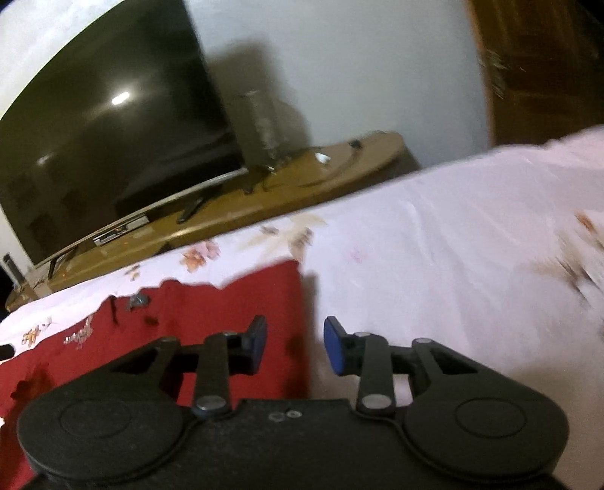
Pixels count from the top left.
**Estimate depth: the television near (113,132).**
68.9 centimeters

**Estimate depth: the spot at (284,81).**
86.0 centimeters

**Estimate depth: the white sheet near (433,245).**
25.4 centimeters

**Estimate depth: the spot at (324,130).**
96.5 centimeters

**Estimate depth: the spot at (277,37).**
76.5 centimeters

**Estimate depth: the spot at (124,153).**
73.4 centimeters

